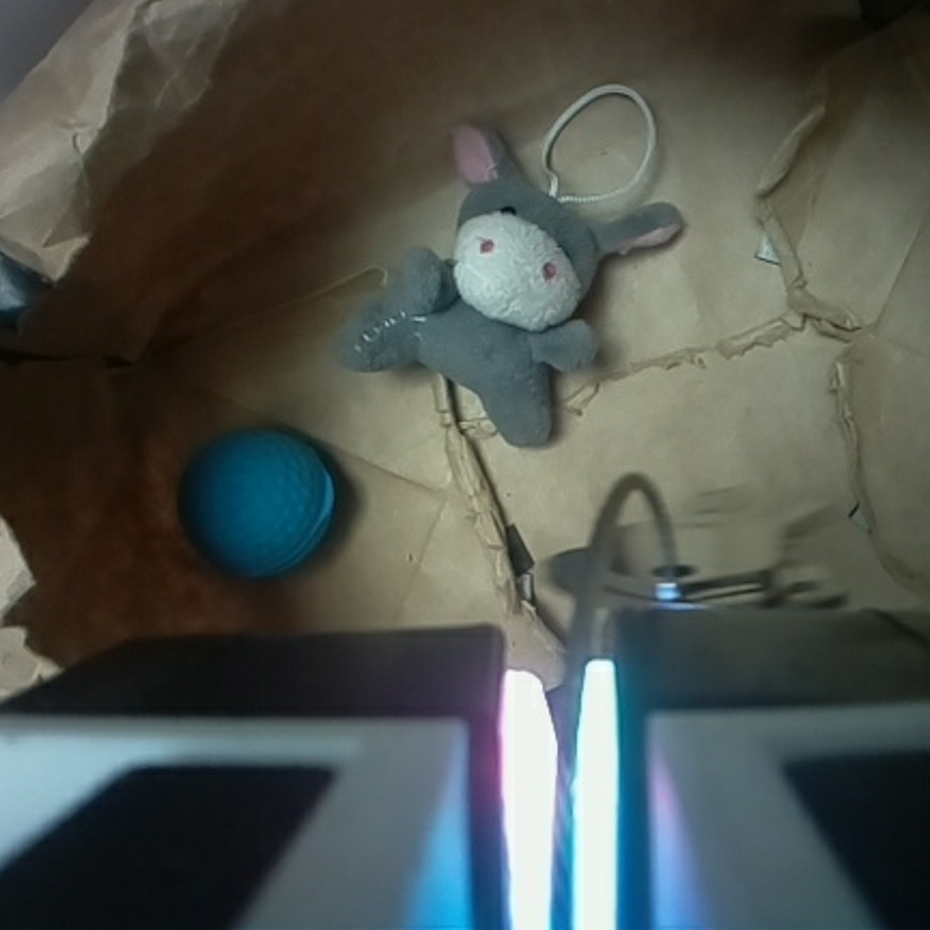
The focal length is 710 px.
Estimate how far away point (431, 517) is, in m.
0.21
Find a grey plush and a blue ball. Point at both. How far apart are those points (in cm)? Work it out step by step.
Grey plush: pixel (420, 321), depth ≈ 18.0 cm
Blue ball: pixel (257, 494), depth ≈ 18.7 cm
Offset in the image plane ≈ 6.3 cm
Depth offset = 18.7 − 18.0 = 0.7 cm
Total distance = √(offset in the image plane² + depth offset²) = √(6.3² + 0.7²) = 6.3 cm
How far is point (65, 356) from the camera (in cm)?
18.0
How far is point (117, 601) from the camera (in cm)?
17.5
